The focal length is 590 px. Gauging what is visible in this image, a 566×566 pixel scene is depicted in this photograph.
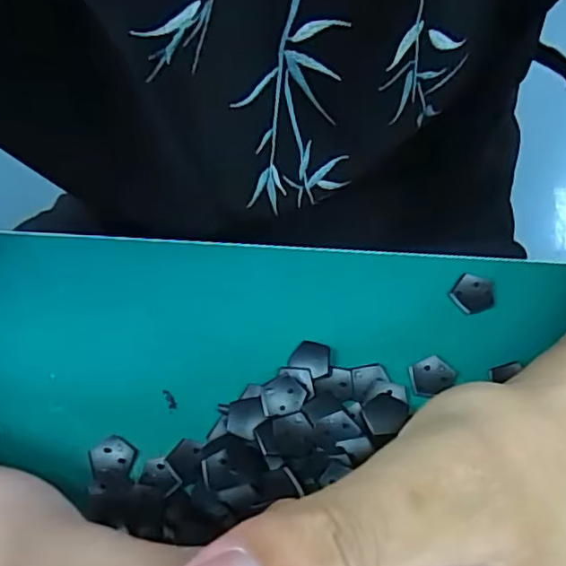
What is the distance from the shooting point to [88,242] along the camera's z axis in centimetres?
32.0

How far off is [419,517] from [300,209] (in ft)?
0.787

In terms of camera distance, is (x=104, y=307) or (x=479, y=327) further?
(x=104, y=307)

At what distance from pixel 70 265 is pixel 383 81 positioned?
0.179m

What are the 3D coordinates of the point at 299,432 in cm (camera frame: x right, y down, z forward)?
(0.7, 6.2, 23.7)

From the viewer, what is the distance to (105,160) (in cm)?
30.4

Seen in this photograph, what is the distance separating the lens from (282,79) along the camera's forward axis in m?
0.260

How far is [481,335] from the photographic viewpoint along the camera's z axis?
255mm

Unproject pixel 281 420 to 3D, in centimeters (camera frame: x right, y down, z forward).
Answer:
(0.0, 5.8, 24.0)

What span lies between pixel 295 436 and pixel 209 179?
130mm

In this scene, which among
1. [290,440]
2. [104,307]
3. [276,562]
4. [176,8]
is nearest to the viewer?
[276,562]

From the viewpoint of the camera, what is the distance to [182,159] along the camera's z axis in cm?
27.8

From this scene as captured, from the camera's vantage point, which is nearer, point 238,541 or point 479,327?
point 238,541

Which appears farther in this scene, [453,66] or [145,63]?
[453,66]

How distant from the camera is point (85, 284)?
306mm

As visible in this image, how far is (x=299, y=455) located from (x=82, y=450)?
9.4cm

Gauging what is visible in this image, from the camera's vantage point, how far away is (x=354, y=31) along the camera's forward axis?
0.772ft

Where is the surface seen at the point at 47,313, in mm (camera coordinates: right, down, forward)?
(-115, 16, 294)

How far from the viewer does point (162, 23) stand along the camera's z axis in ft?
0.657

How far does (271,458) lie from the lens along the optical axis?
0.232 m

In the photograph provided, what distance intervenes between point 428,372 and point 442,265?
0.178 feet

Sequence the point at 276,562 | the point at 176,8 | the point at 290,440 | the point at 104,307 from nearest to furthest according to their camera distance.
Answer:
1. the point at 276,562
2. the point at 176,8
3. the point at 290,440
4. the point at 104,307

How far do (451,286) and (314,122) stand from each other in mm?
97
